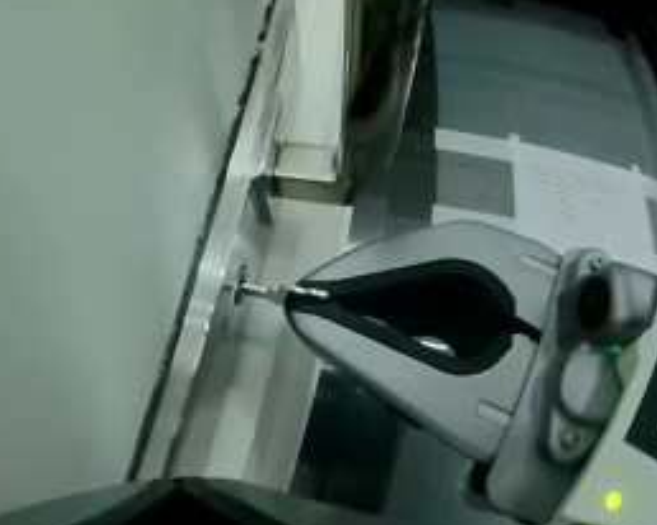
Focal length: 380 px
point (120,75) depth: 3.2 inches.
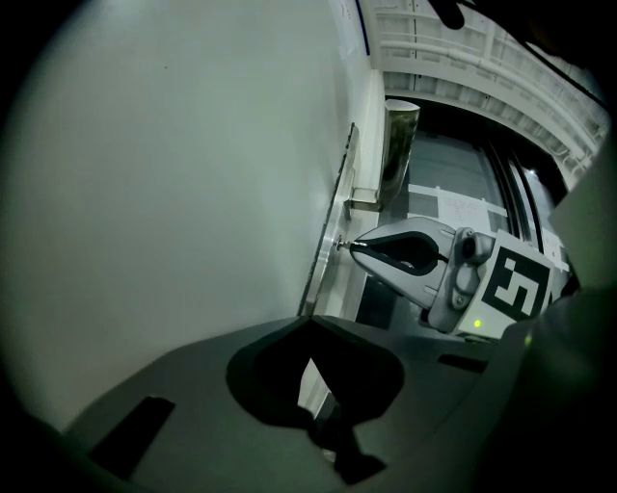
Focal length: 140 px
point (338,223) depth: 6.4 inches.
